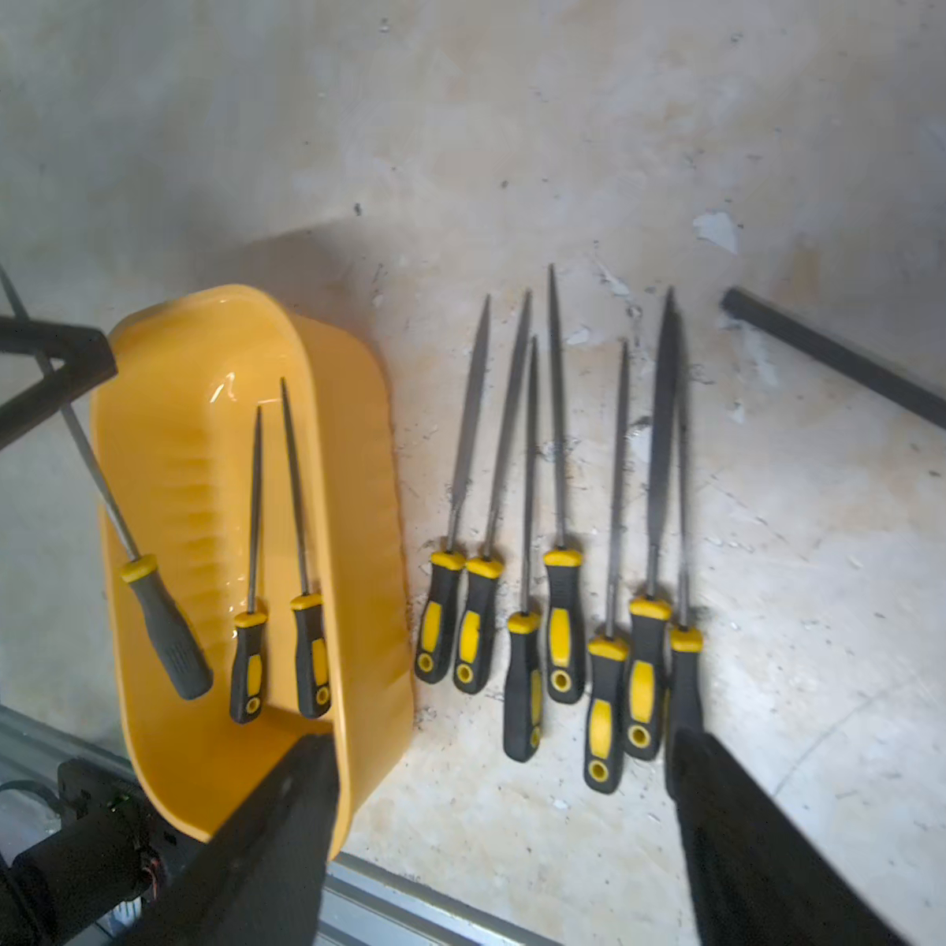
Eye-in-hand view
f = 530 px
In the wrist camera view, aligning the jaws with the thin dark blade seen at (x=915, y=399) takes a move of 5.4in to the right and 1.1in up.
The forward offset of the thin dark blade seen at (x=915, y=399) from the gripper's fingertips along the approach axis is 4.1in.
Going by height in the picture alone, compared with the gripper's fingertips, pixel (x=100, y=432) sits higher.
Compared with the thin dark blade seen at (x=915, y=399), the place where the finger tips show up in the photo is lower.
